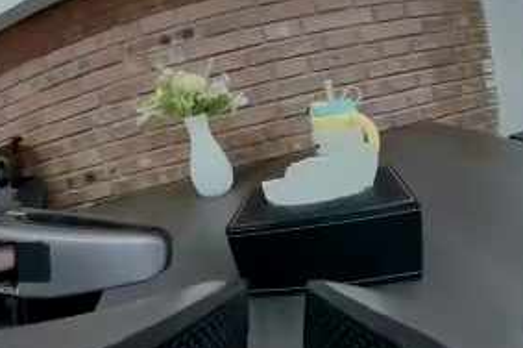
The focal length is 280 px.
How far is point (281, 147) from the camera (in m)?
0.88
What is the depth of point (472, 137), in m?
0.65
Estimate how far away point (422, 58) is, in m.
0.87
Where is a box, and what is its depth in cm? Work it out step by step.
Pixel: (326, 230)
Endpoints: (228, 239), (419, 218)
Span in pixels = √((419 - 228)² + (239 - 218)²) = 192 px
Real span ≈ 20.0 cm
Depth = focal length · real span / span in pixels = 280 · 20.0 / 192 = 29.2 cm
